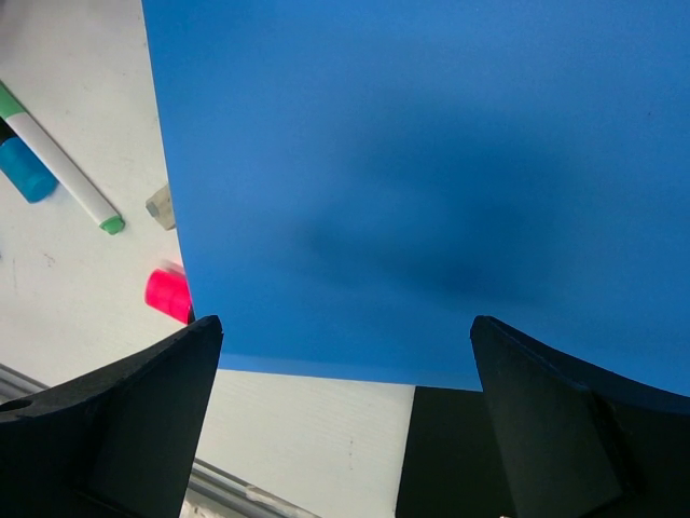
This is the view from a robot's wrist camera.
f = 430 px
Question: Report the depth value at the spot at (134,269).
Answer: 0.271 m

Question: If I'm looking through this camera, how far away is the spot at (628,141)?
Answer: 0.158 m

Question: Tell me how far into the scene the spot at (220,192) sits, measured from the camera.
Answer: 0.208 m

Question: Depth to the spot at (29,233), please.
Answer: 0.292 m

